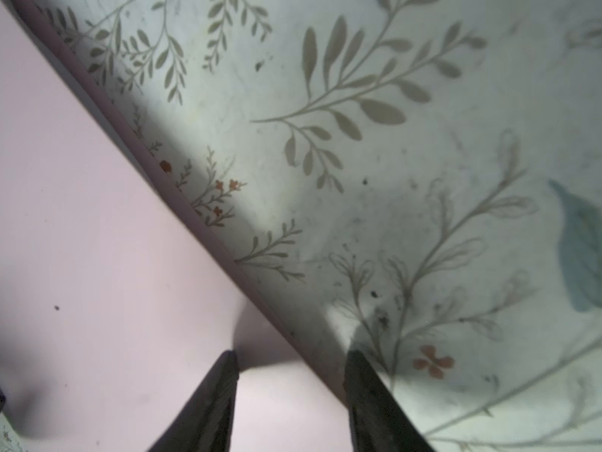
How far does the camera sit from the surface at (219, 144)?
0.094 metres
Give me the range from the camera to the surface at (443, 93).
0.069 metres
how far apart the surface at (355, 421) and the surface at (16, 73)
0.197 metres
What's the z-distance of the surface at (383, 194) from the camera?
0.080 metres
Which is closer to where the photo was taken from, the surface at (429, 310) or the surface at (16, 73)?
the surface at (429, 310)
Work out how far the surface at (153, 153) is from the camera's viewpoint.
0.105 metres
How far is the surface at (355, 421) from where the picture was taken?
0.086 metres
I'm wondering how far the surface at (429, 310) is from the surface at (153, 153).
0.119 metres
